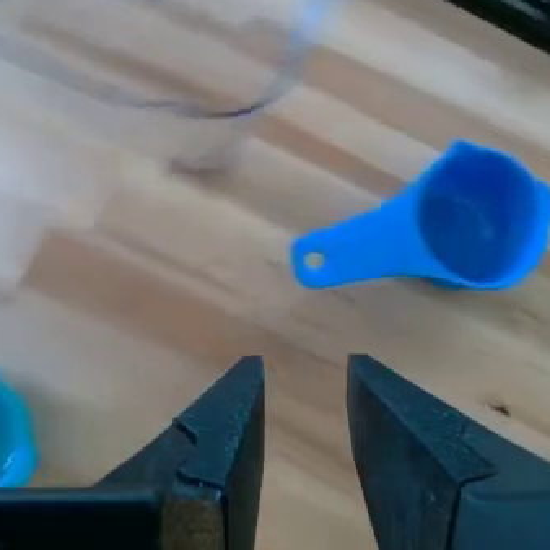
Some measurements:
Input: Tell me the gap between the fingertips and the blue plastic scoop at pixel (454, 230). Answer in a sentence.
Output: From the fingertips, the distance to the blue plastic scoop at pixel (454, 230) comes to 9.6 inches.
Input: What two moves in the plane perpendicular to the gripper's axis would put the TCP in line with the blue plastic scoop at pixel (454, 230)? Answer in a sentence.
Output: The sideways and vertical offset from the gripper's axis to the blue plastic scoop at pixel (454, 230) is 4.2 inches right and 1.0 inches down.
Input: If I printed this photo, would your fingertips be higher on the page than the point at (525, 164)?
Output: No.
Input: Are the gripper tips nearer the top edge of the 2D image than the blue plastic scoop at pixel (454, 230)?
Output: No.
